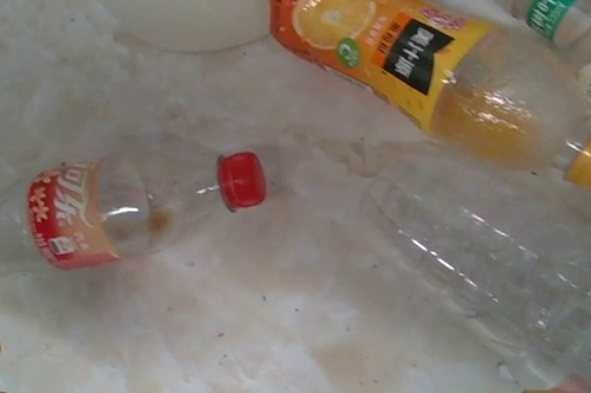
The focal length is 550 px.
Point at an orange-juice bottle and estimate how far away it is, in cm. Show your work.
Location: (479, 85)
Edge pixels: (428, 130), (477, 21)
Size in pixels = √((477 − 428)² + (130 − 21)²) = 120 px
True size ≈ 5.5 cm
Depth = focal length × true size ÷ size in pixels = 550 × 5.5 ÷ 120 = 25.2 cm
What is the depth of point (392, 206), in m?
0.294
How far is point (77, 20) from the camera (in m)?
0.442
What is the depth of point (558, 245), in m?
0.219
